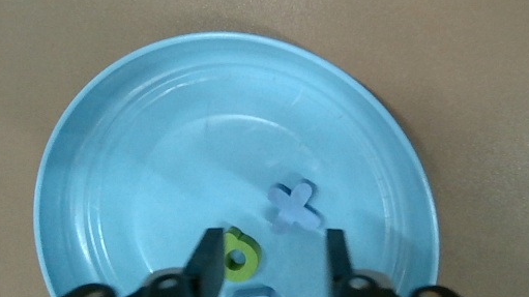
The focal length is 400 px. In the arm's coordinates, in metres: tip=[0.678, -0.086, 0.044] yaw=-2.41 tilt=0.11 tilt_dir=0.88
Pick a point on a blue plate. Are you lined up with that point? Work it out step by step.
Blue plate: pixel (172, 148)
Where the gripper would land: (288, 224)
Error right in the picture ≈ -0.062 m
Error up in the picture ≈ 0.039 m
Picture right, in the arm's axes = (cos(yaw), sin(yaw)) = (cos(-2.41), sin(-2.41)) = (-0.744, -0.668)
Picture up, in the arm's axes = (-sin(yaw), cos(yaw)) = (0.668, -0.744)
Move = error right × picture right + error up × picture up = -0.062 × (-0.744, -0.668) + 0.039 × (0.668, -0.744) = (0.072, 0.012) m
Target = tip + move = (0.678, -0.086) + (0.072, 0.012) = (0.750, -0.074) m
Distance to move = √(0.072² + 0.012²) = 0.073 m
Lined up (within 0.02 m)? 0.073 ≥ 0.02, so no
